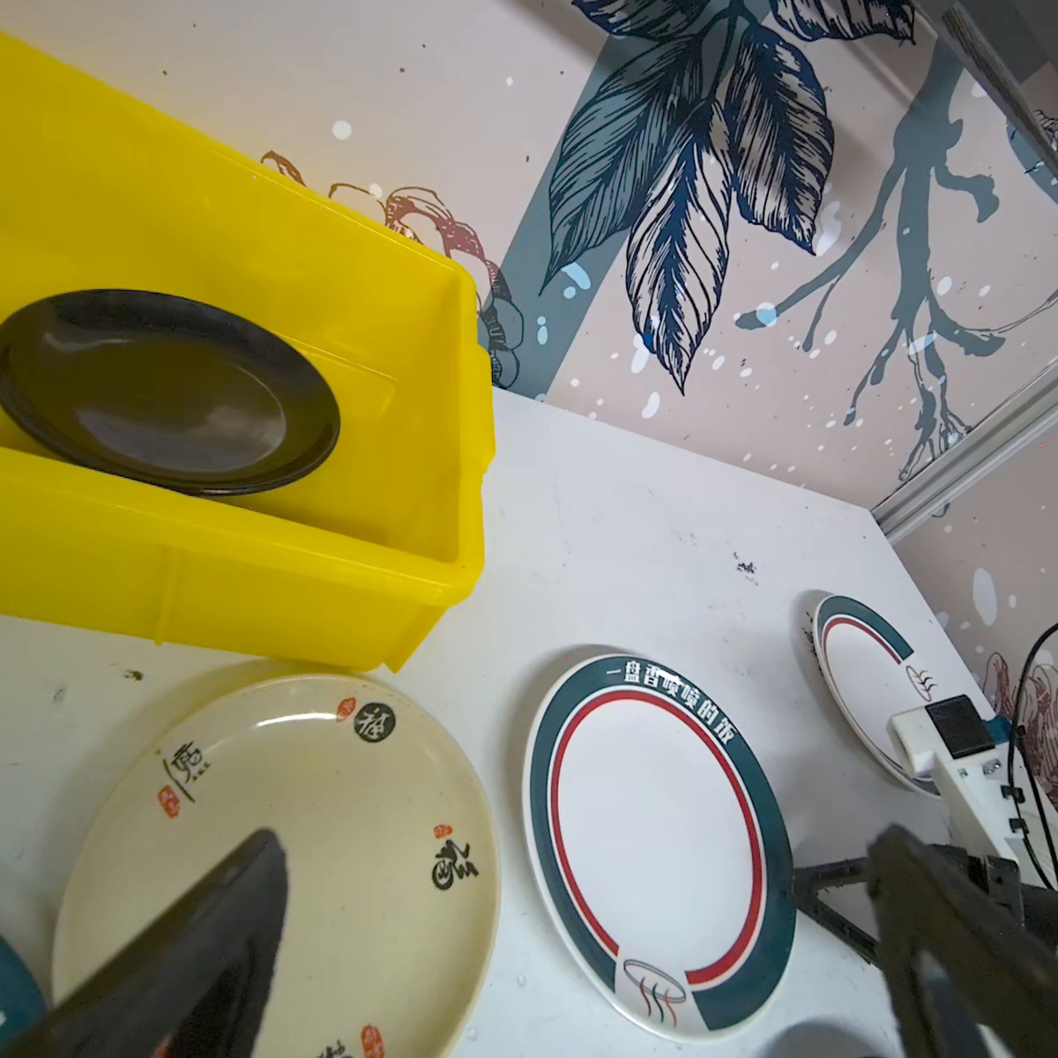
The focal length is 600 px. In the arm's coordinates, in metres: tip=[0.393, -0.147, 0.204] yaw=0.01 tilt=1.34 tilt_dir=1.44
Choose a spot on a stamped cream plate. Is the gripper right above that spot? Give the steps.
Stamped cream plate: at (323, 758)
Where the gripper would land: (280, 1054)
Offset right in the picture ~ -0.016 m (measured parallel to the ground, though from here the point appears right of the landing spot)
Offset up in the picture ~ 0.091 m
Picture right, in the arm's axes = (cos(yaw), sin(yaw)) = (cos(0.01), sin(0.01)) = (1.000, 0.010)
Picture up, in the arm's axes = (-sin(yaw), cos(yaw)) = (-0.010, 1.000)
Move = offset right * picture right + offset up * picture up = -0.016 * (1.000, 0.010) + 0.091 * (-0.010, 1.000) = (-0.017, 0.091) m
Goal = tip + move = (0.393, -0.147) + (-0.017, 0.091) = (0.376, -0.056) m
Length of the move = sqrt((-0.017)**2 + 0.091**2) = 0.093 m
Lined up (within 0.02 m)? 0.093 >= 0.02, so no
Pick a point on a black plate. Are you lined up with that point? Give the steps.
Black plate: at (169, 394)
Where the gripper would land: (280, 1054)
Offset right in the picture ~ -0.150 m
Offset up in the picture ~ 0.248 m
Picture right, in the arm's axes = (cos(yaw), sin(yaw)) = (cos(0.01), sin(0.01)) = (1.000, 0.010)
Picture up, in the arm's axes = (-sin(yaw), cos(yaw)) = (-0.010, 1.000)
Move = offset right * picture right + offset up * picture up = -0.150 * (1.000, 0.010) + 0.248 * (-0.010, 1.000) = (-0.152, 0.246) m
Goal = tip + move = (0.393, -0.147) + (-0.152, 0.246) = (0.241, 0.099) m
Length of the move = sqrt((-0.152)**2 + 0.246**2) = 0.289 m
Lined up (within 0.02 m)? 0.289 >= 0.02, so no
